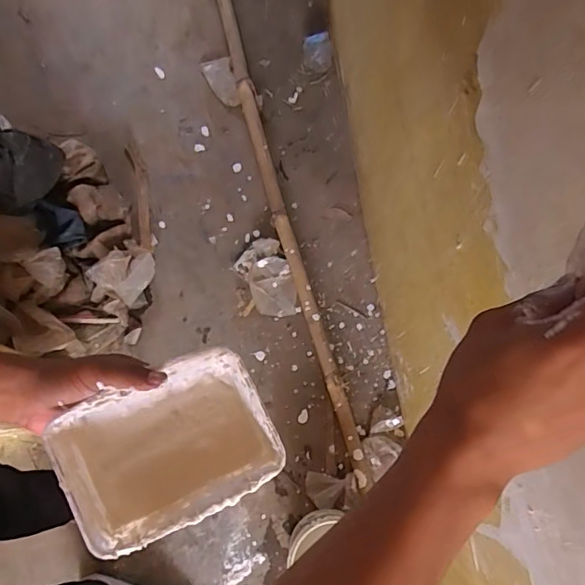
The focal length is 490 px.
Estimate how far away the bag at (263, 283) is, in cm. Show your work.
Edge pixels: (256, 239), (289, 316)
True span ≈ 20.9 cm
Span in the image = √((289 − 256)² + (316 − 239)²) = 84 px
Depth = focal length × true span ÷ span in the image = 490 × 20.9 ÷ 84 = 121.9 cm
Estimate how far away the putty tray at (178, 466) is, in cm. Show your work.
Edge pixels: (65, 497), (263, 406)
True span ≈ 18.8 cm
Span in the image = √((263 − 65)² + (497 − 406)²) = 218 px
Depth = focal length × true span ÷ span in the image = 490 × 18.8 ÷ 218 = 42.3 cm
